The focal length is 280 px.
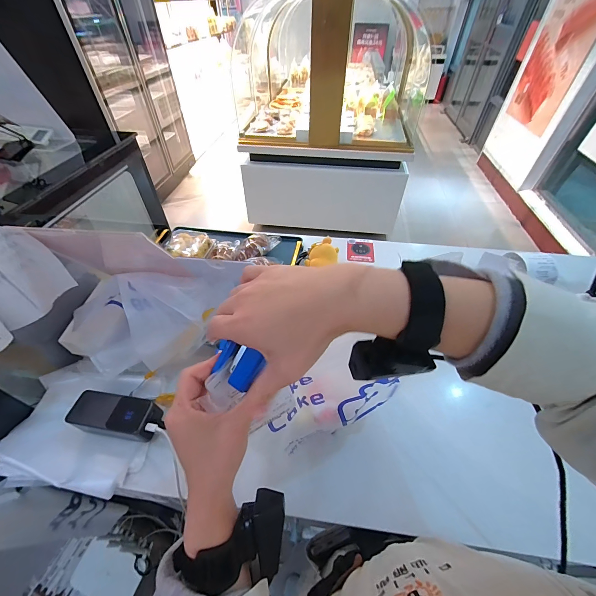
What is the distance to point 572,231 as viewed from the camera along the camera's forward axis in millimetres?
1906

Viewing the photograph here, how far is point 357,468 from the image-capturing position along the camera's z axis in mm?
441

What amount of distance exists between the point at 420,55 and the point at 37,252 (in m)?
2.595

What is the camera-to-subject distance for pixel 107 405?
1.469 feet

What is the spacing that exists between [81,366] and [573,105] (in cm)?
297.0

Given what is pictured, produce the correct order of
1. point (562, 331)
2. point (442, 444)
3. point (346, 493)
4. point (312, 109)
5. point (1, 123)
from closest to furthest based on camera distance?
point (562, 331), point (346, 493), point (442, 444), point (1, 123), point (312, 109)

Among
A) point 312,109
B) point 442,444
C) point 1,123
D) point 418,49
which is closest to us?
point 442,444

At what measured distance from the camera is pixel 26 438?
44.4 centimetres

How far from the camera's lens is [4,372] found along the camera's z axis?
1.833ft

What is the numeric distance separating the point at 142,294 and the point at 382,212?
1991 millimetres

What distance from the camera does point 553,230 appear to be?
6.514 feet

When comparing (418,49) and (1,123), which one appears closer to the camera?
(1,123)

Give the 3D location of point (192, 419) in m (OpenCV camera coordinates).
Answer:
(-0.091, 0.105, 0.242)

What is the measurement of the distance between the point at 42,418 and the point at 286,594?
52.8cm

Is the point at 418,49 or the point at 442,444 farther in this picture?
the point at 418,49

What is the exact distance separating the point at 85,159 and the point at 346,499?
85.5 centimetres

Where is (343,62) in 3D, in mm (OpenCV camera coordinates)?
(239, -1243, 1473)

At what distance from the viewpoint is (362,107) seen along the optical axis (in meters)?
2.140

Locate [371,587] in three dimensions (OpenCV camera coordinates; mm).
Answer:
(71, 281, 270)

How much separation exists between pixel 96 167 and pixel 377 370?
77.4cm

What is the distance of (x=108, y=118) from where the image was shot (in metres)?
1.892

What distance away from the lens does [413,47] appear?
2022mm

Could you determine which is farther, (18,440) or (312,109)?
(312,109)
